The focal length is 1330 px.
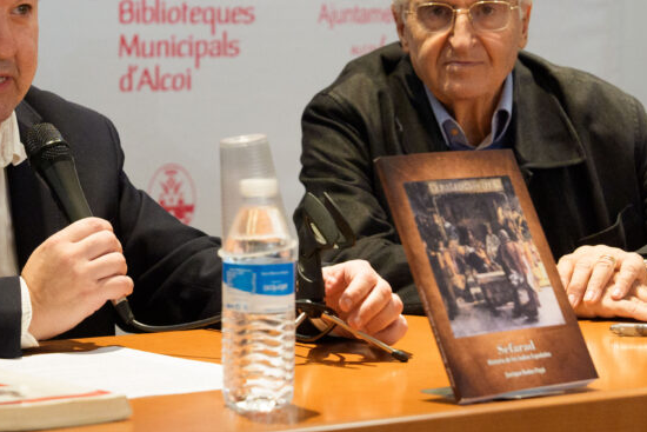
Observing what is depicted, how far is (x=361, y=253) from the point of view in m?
2.63

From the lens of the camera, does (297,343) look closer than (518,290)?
No

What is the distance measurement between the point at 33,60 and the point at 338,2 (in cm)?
155

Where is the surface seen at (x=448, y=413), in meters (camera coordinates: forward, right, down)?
(1.48, 0.14, 0.22)

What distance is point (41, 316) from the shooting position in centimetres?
191

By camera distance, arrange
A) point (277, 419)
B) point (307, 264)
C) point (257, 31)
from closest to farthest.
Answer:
point (277, 419) → point (307, 264) → point (257, 31)

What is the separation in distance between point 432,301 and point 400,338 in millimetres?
553

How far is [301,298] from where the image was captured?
199 centimetres

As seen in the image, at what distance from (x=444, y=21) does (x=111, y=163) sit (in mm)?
902

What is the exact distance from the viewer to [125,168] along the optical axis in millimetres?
3395

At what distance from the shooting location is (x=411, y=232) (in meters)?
1.53

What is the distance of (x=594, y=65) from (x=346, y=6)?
2.79ft

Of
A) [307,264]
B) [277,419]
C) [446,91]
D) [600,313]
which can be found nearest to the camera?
[277,419]

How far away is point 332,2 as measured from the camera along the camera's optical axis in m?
3.65

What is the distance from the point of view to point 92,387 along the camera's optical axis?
1496 mm

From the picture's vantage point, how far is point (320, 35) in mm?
3638

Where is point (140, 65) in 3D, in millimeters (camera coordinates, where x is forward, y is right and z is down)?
(3407, -471, -389)

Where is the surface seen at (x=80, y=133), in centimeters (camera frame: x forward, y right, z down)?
(241, -44, -15)

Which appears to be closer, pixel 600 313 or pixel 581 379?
pixel 581 379

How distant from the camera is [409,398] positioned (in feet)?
5.19

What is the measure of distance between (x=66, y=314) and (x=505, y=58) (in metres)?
1.38

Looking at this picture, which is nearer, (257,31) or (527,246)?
(527,246)

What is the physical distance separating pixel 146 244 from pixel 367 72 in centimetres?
87
